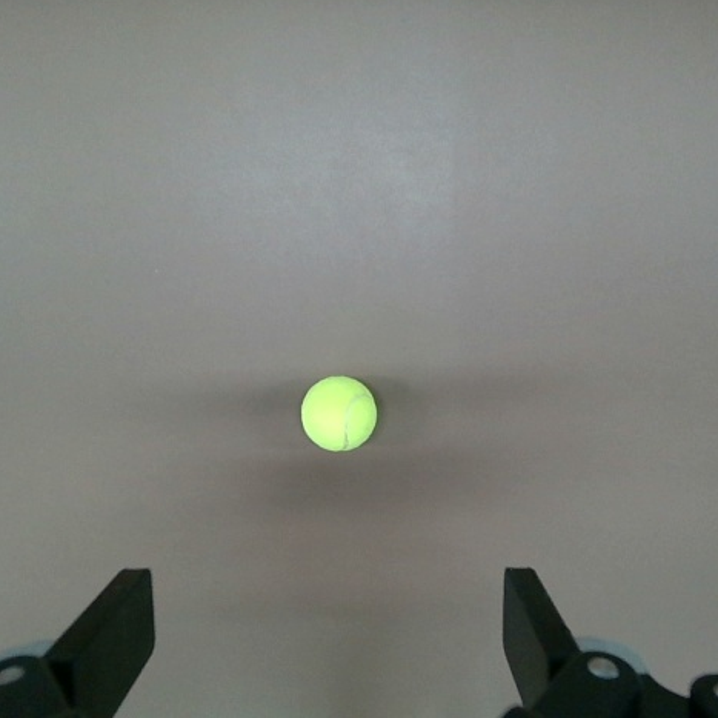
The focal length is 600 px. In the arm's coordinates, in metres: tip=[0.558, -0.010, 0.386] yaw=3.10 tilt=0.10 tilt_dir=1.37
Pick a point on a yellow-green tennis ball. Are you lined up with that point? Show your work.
Yellow-green tennis ball: pixel (337, 406)
Spot straight below the gripper: (362, 351)
Offset right in the image ≈ -0.020 m
Offset up in the image ≈ -0.036 m
Image right, in the arm's axes = (cos(yaw), sin(yaw)) = (cos(3.10), sin(3.10)) = (-0.999, 0.042)
Image up, in the arm's axes = (-sin(yaw), cos(yaw)) = (-0.042, -0.999)
Move = offset right × image right + offset up × image up = -0.020 × (-0.999, 0.042) + (-0.036) × (-0.042, -0.999) = (0.021, 0.035) m
Target = tip + move = (0.558, -0.010) + (0.021, 0.035) = (0.579, 0.025) m
Length of the move = √(0.021² + 0.035²) = 0.041 m
Lined up (within 0.02 m)? 0.041 ≥ 0.02, so no
